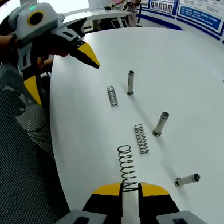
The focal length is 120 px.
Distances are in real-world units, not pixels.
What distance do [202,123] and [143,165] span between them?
0.167 meters

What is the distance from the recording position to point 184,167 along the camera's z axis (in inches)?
6.41

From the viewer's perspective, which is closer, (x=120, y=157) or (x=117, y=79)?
(x=120, y=157)

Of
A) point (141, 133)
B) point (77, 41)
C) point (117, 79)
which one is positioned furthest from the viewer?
point (117, 79)

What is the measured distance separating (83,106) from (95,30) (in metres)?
3.754

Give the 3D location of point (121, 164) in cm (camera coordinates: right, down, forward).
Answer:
(1.4, 8.5, 18.1)

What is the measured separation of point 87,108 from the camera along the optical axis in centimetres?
25.9

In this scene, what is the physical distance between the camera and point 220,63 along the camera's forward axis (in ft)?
1.366

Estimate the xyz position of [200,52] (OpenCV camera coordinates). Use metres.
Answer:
(0.452, -0.345, 0.466)

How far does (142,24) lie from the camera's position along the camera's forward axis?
10.169ft

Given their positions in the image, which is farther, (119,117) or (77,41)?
(119,117)

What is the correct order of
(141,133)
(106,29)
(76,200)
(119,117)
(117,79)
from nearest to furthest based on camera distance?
(76,200)
(141,133)
(119,117)
(117,79)
(106,29)

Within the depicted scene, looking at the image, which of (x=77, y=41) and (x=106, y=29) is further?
(x=106, y=29)

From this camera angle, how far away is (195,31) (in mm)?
1571

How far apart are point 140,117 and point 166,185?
13.7 centimetres

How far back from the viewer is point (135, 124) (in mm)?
225

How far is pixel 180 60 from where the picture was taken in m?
0.381

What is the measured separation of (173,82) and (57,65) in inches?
15.97

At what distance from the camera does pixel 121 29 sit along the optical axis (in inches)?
26.39

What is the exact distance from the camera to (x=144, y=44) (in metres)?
0.465

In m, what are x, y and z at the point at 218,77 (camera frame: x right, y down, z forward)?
(0.411, -0.159, 0.327)

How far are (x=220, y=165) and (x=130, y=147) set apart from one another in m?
0.193

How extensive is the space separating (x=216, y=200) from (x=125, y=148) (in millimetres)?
206
